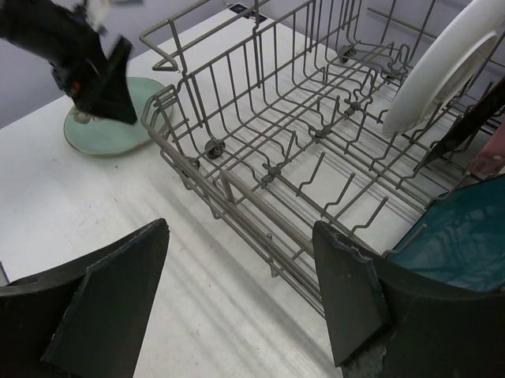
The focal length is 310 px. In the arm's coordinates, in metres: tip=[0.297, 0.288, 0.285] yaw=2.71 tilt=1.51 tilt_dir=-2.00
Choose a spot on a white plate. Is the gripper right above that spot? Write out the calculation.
White plate: pixel (467, 41)
Spot straight below the gripper: (263, 338)
Offset right in the picture ≈ 0.220 m
Offset up in the picture ≈ 0.235 m
Picture right, in the arm's axes = (cos(yaw), sin(yaw)) = (cos(2.71), sin(2.71)) = (-0.908, 0.418)
Picture up, in the arm's axes = (-sin(yaw), cos(yaw)) = (-0.418, -0.908)
Move = offset right × picture right + offset up × picture up = 0.220 × (-0.908, 0.418) + 0.235 × (-0.418, -0.908) = (-0.298, -0.121) m
New position = tip + move = (0.297, 0.288) + (-0.298, -0.121) = (-0.001, 0.167) m
Length of the move = √((-0.298)² + (-0.121)²) = 0.322 m
Lined up (within 0.02 m)? 0.322 ≥ 0.02, so no
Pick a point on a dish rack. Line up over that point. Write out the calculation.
Dish rack: pixel (276, 141)
Spot straight below the gripper: (263, 338)
Offset right in the picture ≈ 0.026 m
Offset up in the picture ≈ 0.275 m
Picture right, in the arm's axes = (cos(yaw), sin(yaw)) = (cos(2.71), sin(2.71)) = (-0.908, 0.418)
Picture up, in the arm's axes = (-sin(yaw), cos(yaw)) = (-0.418, -0.908)
Move = offset right × picture right + offset up × picture up = 0.026 × (-0.908, 0.418) + 0.275 × (-0.418, -0.908) = (-0.139, -0.239) m
New position = tip + move = (0.297, 0.288) + (-0.139, -0.239) = (0.158, 0.049) m
Length of the move = √((-0.139)² + (-0.239)²) = 0.276 m
Lined up before the move (within 0.02 m)? 0.276 ≥ 0.02, so no
